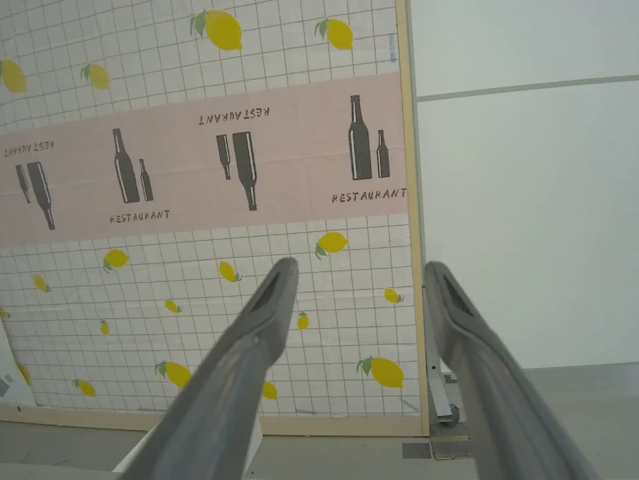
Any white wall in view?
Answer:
yes
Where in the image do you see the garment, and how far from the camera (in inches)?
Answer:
I don't see the garment anywhere in the frame.
